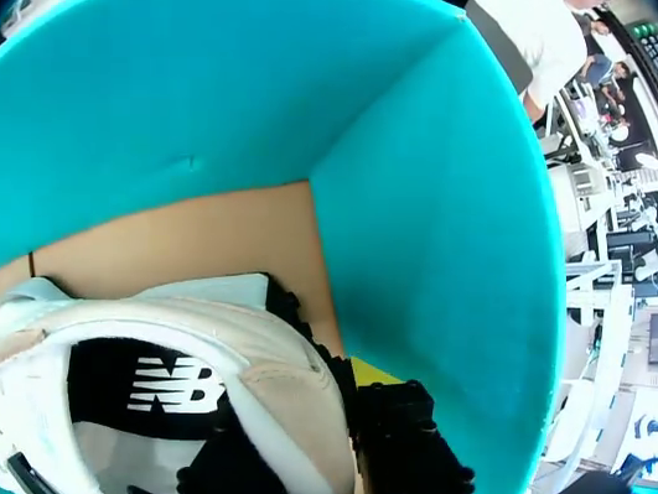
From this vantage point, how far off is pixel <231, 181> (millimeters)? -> Around 130 mm.
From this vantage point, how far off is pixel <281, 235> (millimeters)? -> Around 155 mm.
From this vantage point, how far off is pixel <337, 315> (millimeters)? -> Around 160 mm.
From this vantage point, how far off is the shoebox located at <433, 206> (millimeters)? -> Around 72 mm.
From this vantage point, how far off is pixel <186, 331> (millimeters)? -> Around 60 mm.
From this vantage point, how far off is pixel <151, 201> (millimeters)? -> Around 116 mm.
